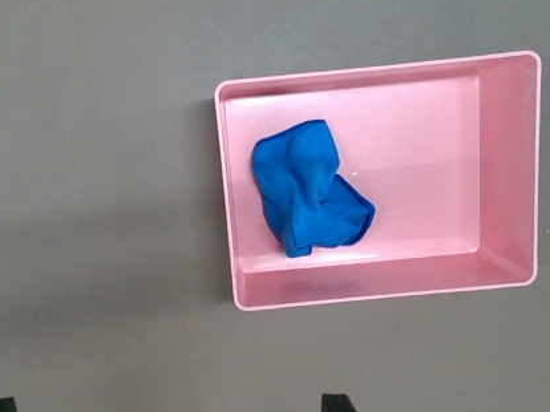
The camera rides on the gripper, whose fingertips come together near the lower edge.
how far the trash from gripper fingers
In millimetres, please. No need to be exact. Number only.
420
